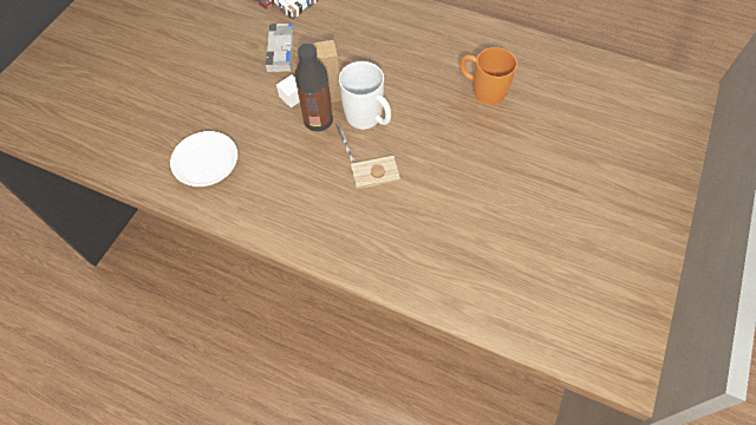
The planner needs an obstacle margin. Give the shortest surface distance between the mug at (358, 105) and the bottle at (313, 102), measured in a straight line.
1.8 cm
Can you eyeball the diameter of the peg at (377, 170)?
2.4 cm
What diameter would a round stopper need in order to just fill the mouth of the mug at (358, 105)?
7.3 cm
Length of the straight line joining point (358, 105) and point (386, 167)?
11.5 cm
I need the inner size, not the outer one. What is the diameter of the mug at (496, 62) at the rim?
6.7 cm
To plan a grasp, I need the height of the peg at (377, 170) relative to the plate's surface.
0.6 cm
